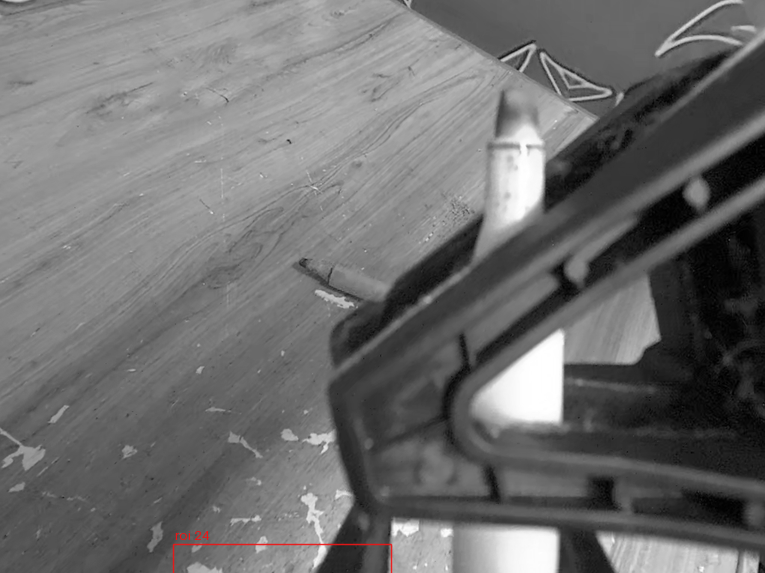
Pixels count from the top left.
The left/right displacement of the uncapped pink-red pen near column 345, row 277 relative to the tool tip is seven centimetres to the left.
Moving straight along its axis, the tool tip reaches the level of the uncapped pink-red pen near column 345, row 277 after twenty-four centimetres.
